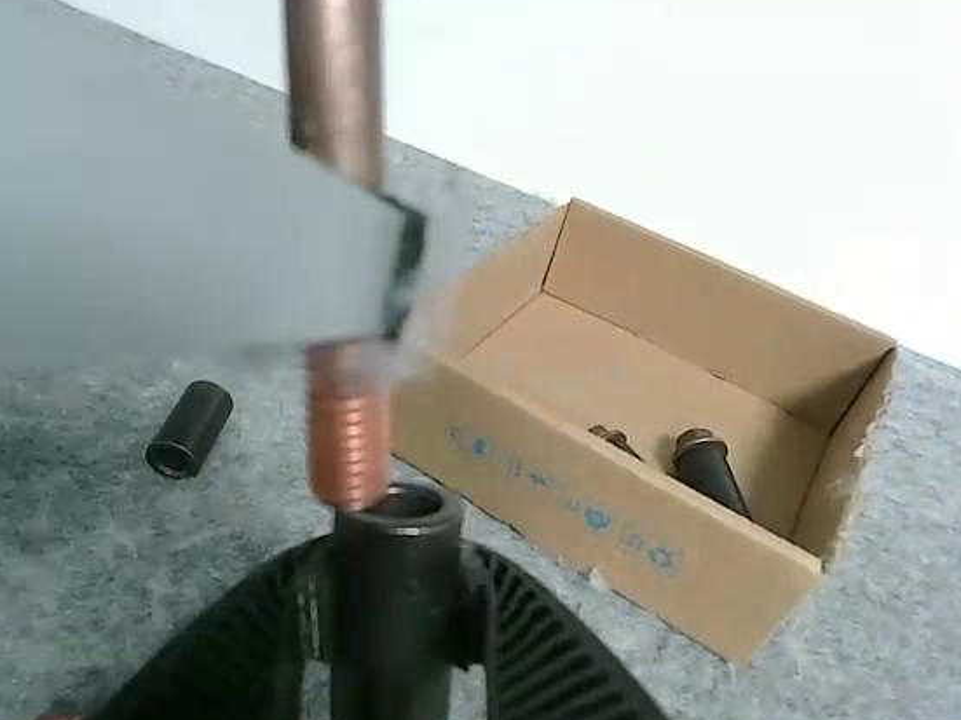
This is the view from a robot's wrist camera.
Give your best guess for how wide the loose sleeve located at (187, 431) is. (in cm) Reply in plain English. Somewhere near 1.7 cm.
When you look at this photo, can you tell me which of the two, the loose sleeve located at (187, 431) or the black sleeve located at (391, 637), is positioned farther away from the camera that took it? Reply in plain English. Probably the loose sleeve.
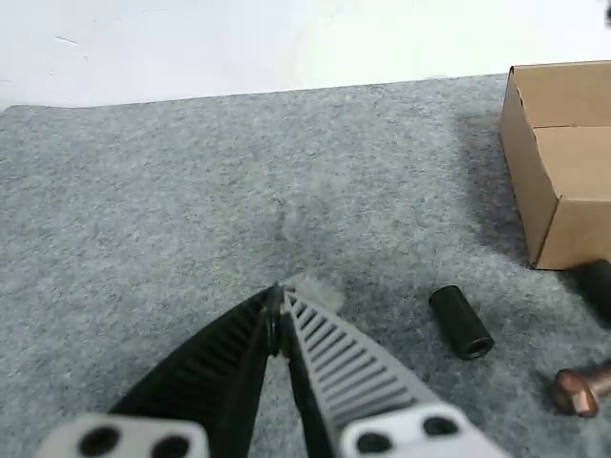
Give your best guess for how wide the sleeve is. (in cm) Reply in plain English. Somewhere near 1.9 cm.
